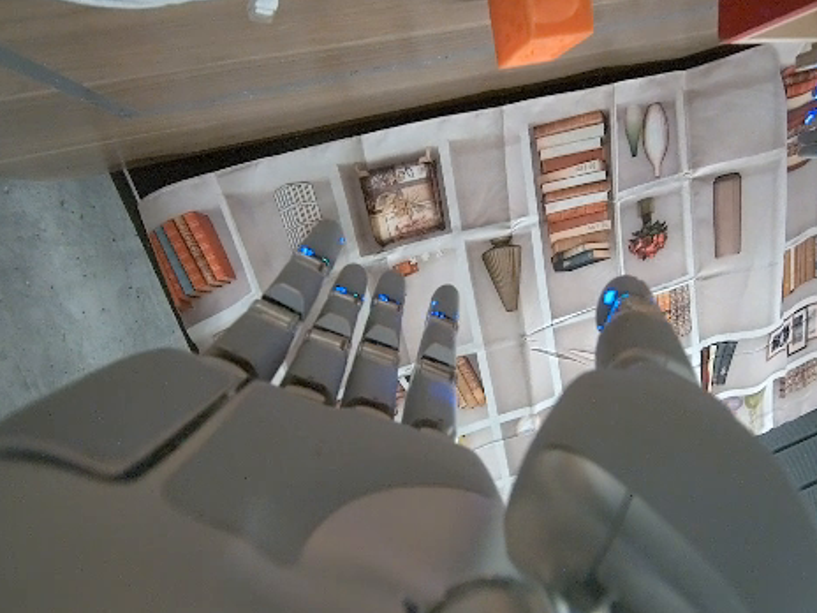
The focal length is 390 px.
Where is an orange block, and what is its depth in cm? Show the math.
Pixel: (541, 16)
Edges: (493, 28), (592, 28)
Apparent span = 592 − 493 = 99 px
Actual span ≈ 7.2 cm
Distance = focal length × actual span / apparent span = 390 × 7.2 / 99 = 28.4 cm
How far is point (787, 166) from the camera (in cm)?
82.2
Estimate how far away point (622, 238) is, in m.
0.78
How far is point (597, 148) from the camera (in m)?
0.71
